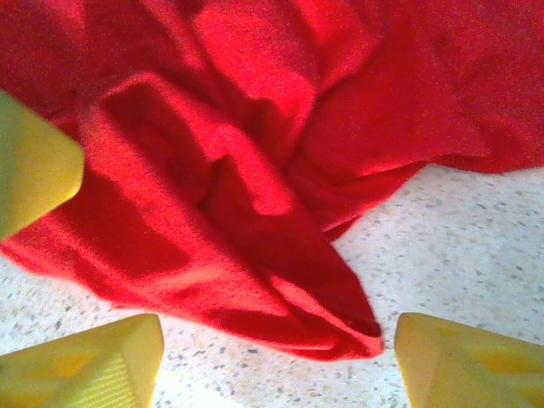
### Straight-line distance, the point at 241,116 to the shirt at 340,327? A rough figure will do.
0.11 m.

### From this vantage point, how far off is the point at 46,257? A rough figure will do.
0.18 m.

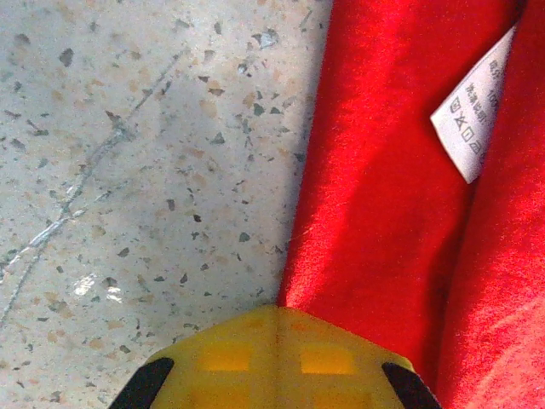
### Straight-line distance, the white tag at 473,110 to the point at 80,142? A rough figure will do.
0.10 m.

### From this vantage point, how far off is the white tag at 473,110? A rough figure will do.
0.08 m.

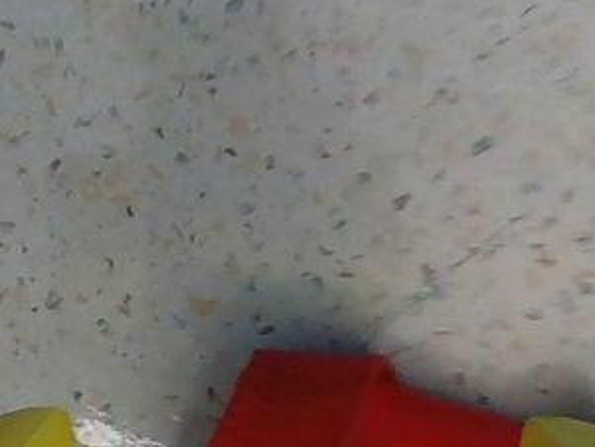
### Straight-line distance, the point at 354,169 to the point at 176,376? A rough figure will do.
0.05 m.

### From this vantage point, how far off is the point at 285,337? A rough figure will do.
0.15 m.

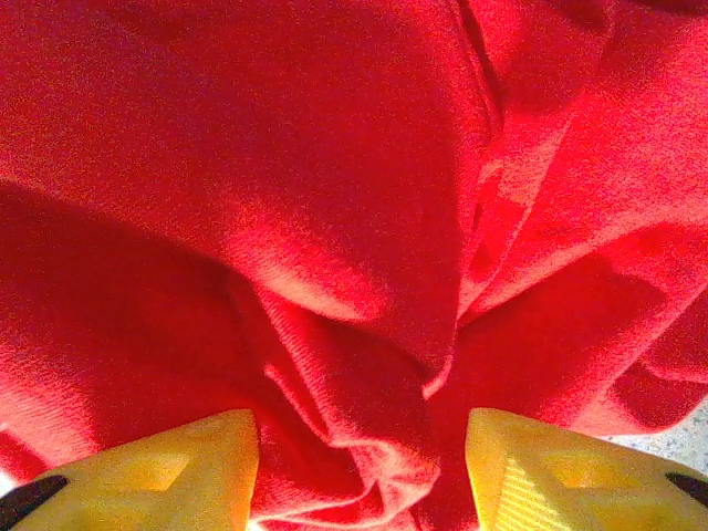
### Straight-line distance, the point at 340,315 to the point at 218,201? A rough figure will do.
0.03 m.

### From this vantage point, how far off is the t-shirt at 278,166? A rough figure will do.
0.08 m.

